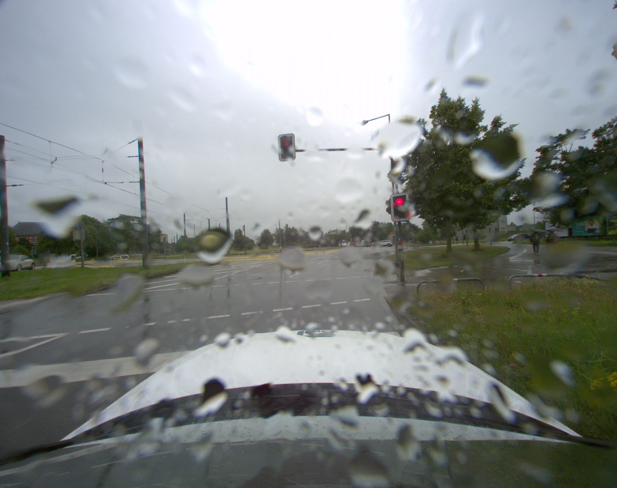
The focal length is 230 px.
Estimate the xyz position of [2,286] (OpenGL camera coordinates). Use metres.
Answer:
(-14.50, -2.03, -10.77)

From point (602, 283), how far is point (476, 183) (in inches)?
474

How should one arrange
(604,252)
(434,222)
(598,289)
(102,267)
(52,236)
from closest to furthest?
(598,289) → (604,252) → (102,267) → (434,222) → (52,236)

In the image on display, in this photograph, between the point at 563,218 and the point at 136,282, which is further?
the point at 563,218

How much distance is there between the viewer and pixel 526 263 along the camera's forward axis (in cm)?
1112

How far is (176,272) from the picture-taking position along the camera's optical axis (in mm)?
12682

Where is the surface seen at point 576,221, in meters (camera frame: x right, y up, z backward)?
(36.96, 2.86, -32.33)

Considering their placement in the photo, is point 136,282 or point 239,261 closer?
point 136,282

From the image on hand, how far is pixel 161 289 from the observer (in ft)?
26.1

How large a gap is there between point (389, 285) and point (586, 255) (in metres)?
13.8

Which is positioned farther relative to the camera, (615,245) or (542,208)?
(542,208)

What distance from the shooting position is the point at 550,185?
35.3 m

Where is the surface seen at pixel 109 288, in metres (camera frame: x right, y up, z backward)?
(-7.41, -1.66, -8.40)

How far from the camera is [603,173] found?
101 feet

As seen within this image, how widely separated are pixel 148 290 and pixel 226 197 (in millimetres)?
29407

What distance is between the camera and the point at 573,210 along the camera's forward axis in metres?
32.1

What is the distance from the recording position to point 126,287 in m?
8.66

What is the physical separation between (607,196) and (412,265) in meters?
38.9

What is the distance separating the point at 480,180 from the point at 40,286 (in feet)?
78.0

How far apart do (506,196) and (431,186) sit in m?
9.46

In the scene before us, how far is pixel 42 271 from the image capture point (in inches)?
697

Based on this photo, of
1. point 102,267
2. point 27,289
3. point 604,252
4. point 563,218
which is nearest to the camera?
point 27,289

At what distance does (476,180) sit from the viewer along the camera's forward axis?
48.9 ft
